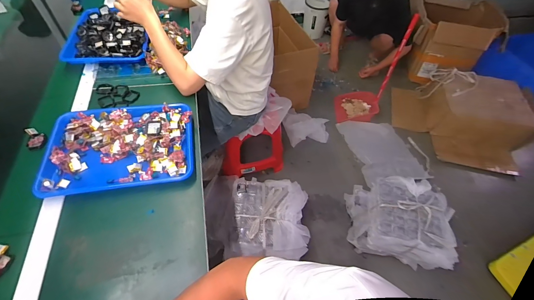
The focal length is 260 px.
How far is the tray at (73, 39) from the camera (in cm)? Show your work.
Edges: (62, 46), (148, 46)
Real span: about 29.5 cm
Span in the image = 148 - 62 = 86 px
Distance = focal length * real span / span in the image = 260 * 29.5 / 86 = 89.2 cm
